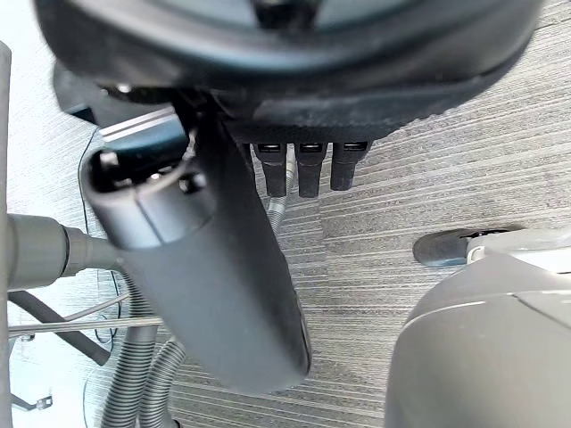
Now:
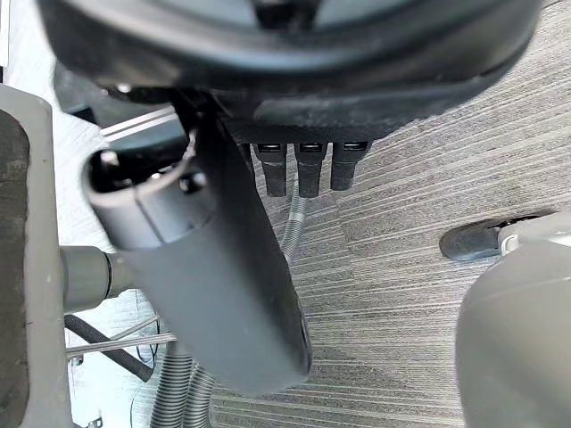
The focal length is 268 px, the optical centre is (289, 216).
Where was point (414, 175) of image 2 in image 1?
[396, 178]
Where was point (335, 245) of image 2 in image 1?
[312, 240]
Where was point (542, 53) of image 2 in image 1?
[530, 73]
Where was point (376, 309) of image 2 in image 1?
[345, 306]
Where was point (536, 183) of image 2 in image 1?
[509, 198]
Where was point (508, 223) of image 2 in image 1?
[479, 234]
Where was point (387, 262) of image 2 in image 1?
[361, 261]
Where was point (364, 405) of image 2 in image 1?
[325, 398]
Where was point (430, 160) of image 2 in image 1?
[413, 166]
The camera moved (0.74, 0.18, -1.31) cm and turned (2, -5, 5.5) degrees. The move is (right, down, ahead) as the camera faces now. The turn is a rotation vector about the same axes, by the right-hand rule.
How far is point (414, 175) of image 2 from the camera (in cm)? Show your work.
Same point in image 1: (396, 178)
Lens distortion: small
With the camera's turn undone = (396, 178) rotated by (-2, 5, -5.5) degrees = (420, 175)
Shift in x = 420 - 414 = 6 px, too small to triangulate
Estimated depth ≈ 59.9 cm
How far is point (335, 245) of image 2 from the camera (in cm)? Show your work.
Same point in image 1: (312, 240)
Lens distortion: small
With the camera's turn undone = (312, 240) rotated by (-2, 5, -5.5) degrees = (339, 246)
Shift in x = 339 - 335 = 4 px, too small to triangulate
Estimated depth ≈ 69.2 cm
